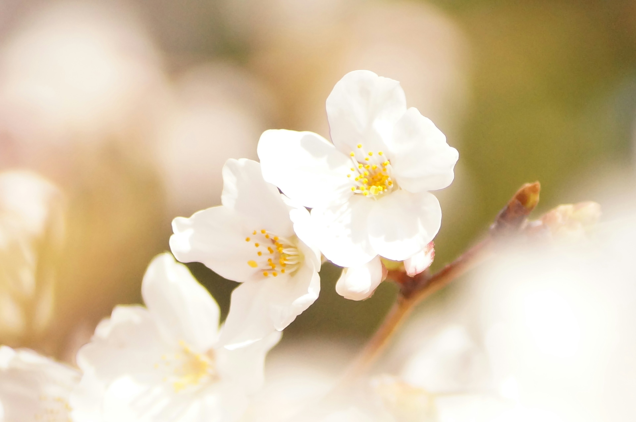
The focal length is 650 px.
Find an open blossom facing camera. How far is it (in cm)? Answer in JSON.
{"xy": [364, 173], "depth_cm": 11.8}
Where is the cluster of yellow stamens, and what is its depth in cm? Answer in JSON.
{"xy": [188, 368], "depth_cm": 12.4}
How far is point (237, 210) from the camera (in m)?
0.112
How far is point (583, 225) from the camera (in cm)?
10.8
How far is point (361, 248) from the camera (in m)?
0.108
